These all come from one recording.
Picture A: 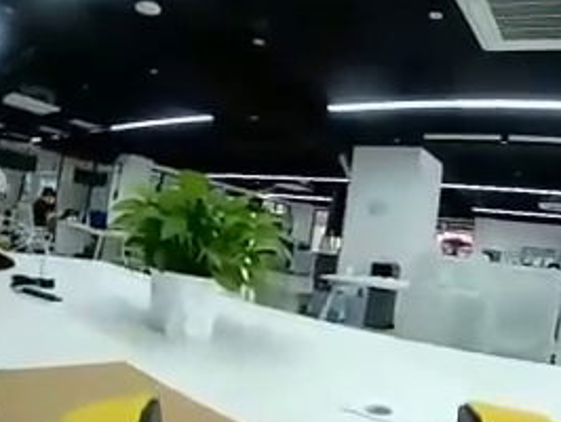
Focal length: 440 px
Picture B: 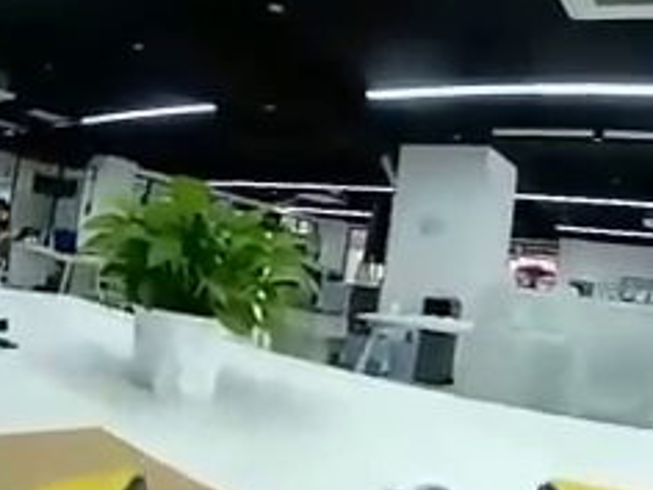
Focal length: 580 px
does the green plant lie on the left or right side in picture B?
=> left
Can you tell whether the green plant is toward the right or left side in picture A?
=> left
